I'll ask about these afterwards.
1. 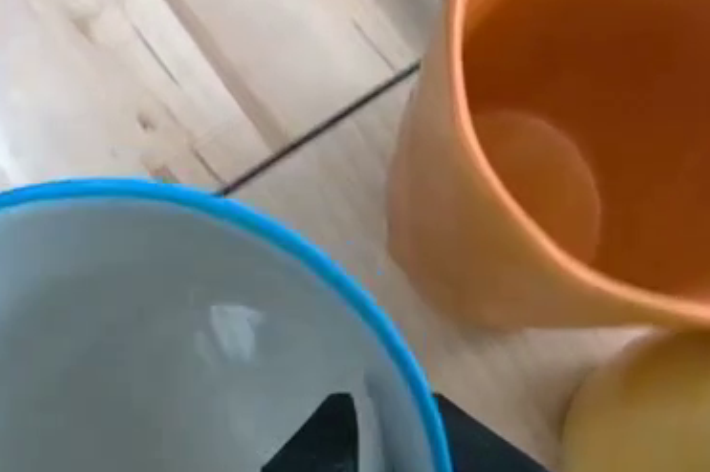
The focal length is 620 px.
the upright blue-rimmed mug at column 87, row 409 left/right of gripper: Left
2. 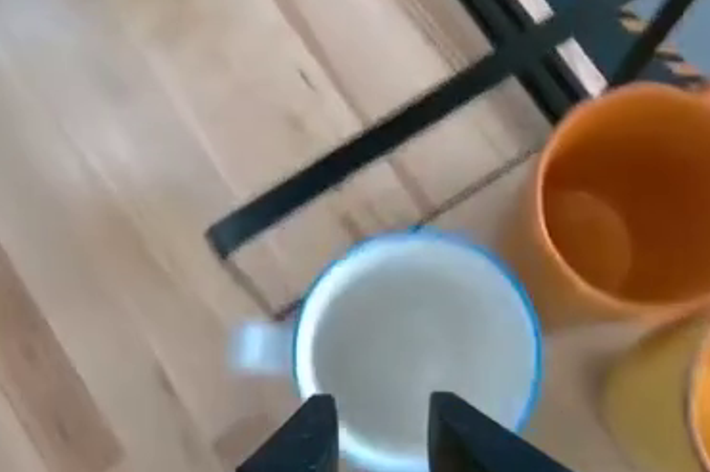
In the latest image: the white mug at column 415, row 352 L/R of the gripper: Right
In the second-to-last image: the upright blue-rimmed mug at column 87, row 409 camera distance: 4in
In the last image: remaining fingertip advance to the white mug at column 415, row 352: 5in
